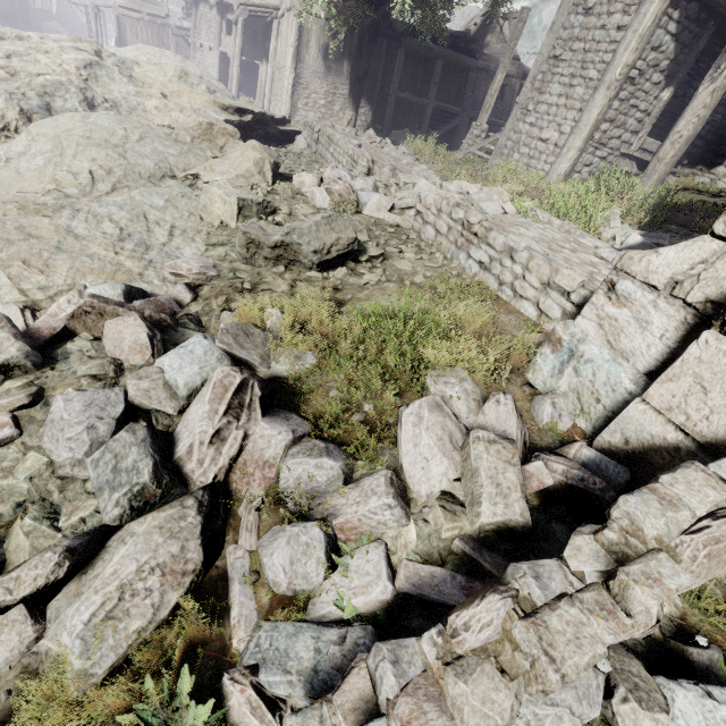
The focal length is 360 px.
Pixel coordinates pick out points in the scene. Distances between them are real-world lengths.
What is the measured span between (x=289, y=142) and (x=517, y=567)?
1395 cm

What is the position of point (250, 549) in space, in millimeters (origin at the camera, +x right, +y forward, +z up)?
(-580, 1865, -959)

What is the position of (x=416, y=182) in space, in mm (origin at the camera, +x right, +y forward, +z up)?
(953, 6418, 3199)

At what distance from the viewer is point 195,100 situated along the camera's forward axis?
977 centimetres

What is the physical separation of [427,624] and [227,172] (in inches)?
267

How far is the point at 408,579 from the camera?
1.58 meters

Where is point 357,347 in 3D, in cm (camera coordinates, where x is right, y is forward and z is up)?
(-4, 305, 13)

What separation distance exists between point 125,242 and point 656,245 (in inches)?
258

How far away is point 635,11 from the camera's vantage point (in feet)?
27.2

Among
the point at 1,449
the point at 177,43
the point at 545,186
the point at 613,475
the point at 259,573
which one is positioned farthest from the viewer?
the point at 177,43

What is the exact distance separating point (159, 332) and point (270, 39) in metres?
29.3

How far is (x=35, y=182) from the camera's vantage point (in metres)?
5.41

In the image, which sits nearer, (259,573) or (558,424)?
(259,573)

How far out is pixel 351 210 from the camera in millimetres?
5668

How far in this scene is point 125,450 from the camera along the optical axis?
1913 millimetres

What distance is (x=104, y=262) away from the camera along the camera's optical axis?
355 centimetres

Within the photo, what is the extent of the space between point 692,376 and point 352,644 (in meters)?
2.03

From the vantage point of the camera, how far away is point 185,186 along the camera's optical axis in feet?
19.8

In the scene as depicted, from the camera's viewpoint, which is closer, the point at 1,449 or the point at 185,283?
the point at 1,449

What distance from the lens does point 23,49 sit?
345 inches

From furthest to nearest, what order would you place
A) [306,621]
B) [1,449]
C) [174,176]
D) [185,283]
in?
[174,176]
[185,283]
[1,449]
[306,621]

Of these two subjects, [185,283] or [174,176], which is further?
[174,176]

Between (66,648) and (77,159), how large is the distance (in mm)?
6859
